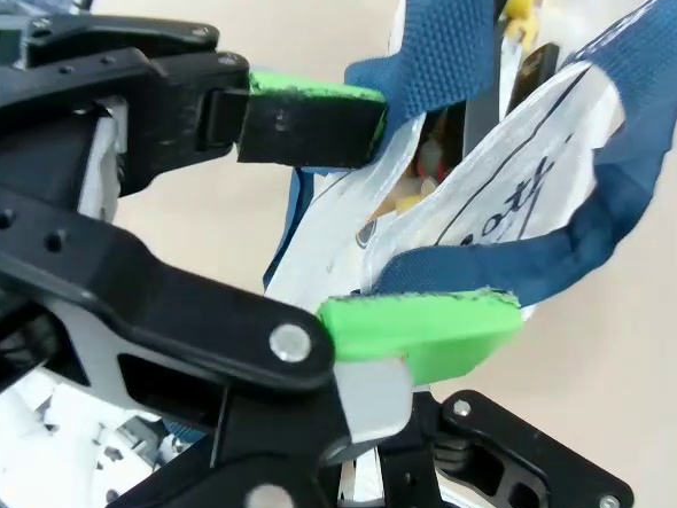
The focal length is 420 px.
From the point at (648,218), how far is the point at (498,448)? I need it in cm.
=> 29.5
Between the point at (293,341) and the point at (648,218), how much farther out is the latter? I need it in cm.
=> 20.9
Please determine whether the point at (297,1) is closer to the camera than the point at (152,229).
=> Yep
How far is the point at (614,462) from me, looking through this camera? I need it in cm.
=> 31.6
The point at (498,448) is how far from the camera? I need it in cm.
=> 8.7
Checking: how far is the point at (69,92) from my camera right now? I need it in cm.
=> 6.7
